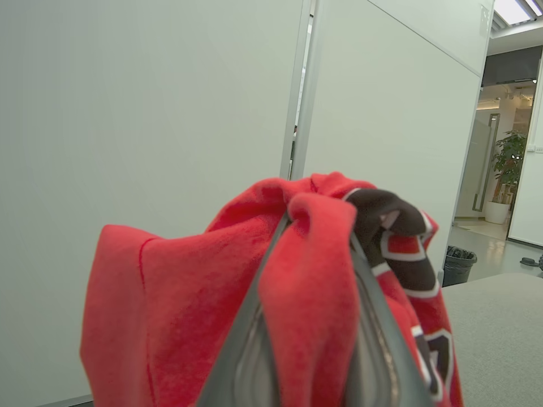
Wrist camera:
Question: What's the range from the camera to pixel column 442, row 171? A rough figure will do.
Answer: ~1184 millimeters

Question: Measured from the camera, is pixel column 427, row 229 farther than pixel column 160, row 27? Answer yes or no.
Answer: No

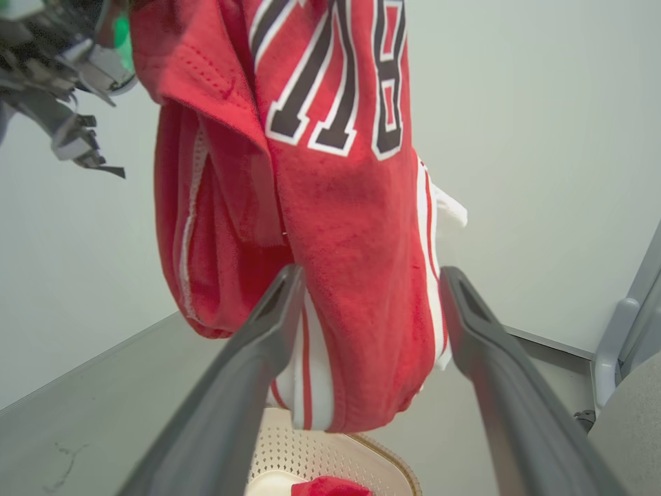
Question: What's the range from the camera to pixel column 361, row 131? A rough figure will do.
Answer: ~111 millimeters

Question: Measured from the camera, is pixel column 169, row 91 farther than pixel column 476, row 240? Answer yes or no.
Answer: No

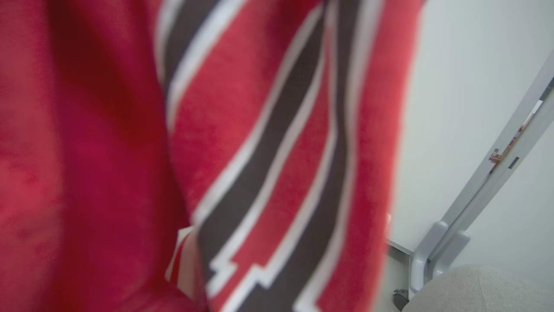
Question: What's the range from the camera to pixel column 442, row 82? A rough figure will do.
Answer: ~561 millimeters

